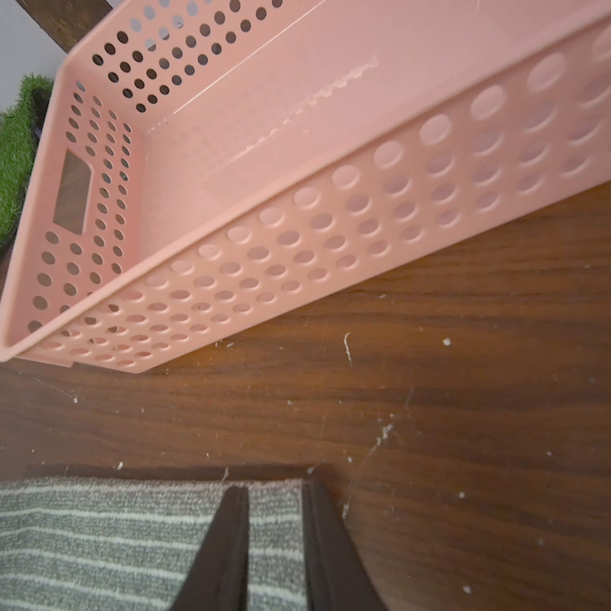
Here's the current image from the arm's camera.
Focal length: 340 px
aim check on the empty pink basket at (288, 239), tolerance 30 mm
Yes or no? No.
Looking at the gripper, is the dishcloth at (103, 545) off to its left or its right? Left, no doubt.
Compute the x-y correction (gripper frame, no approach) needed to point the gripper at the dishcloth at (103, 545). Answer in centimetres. The gripper should go 9.0 cm left and 11.5 cm down.
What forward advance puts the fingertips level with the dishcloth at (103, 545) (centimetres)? The dishcloth at (103, 545): 5.6 cm.
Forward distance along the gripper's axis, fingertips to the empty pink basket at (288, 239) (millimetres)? Still 74 mm.
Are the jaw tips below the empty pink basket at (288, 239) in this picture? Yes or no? Yes.
